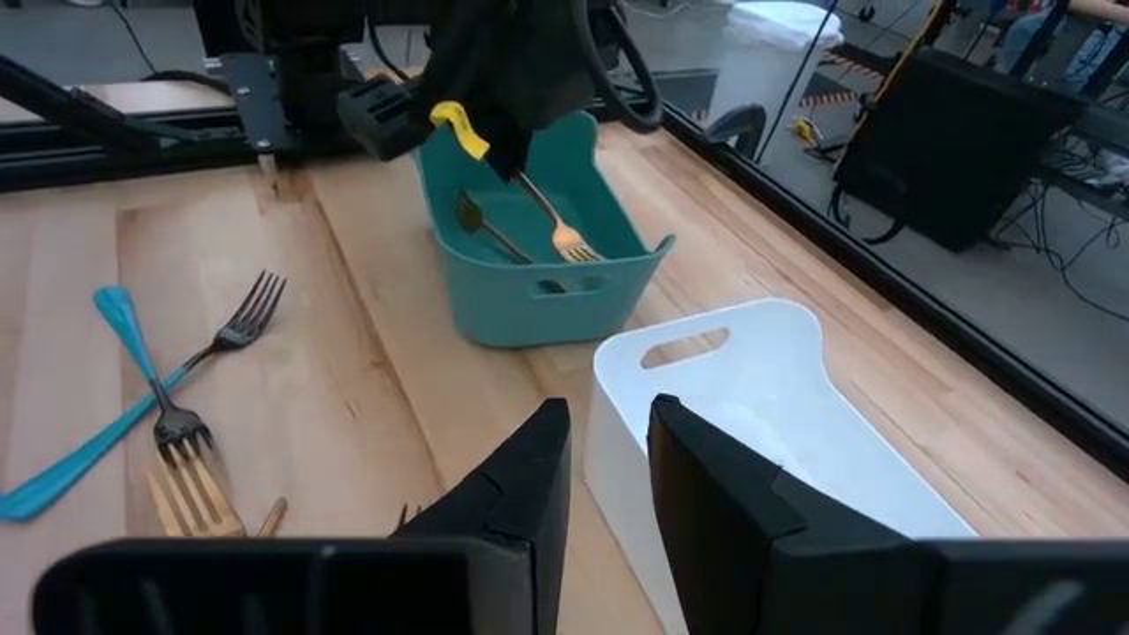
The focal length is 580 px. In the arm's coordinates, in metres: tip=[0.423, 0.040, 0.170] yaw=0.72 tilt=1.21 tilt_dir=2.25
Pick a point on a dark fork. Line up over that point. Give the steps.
Dark fork: pixel (471, 216)
Spot straight below the gripper: below the image
Gap right in the image ≈ -0.063 m
Gap up in the image ≈ 0.324 m
Image right, in the arm's axes = (cos(yaw), sin(yaw)) = (cos(0.72), sin(0.72)) = (0.752, 0.659)
Image up, in the arm's axes = (-sin(yaw), cos(yaw)) = (-0.659, 0.752)
Move = gap right × image right + gap up × image up = -0.063 × (0.752, 0.659) + 0.324 × (-0.659, 0.752) = (-0.261, 0.202) m
Target = tip + move = (0.423, 0.040) + (-0.261, 0.202) = (0.162, 0.242) m
Length of the move = √((-0.261)² + 0.202²) = 0.330 m
Lined up before moving (within 0.02 m)? 0.330 ≥ 0.02, so no
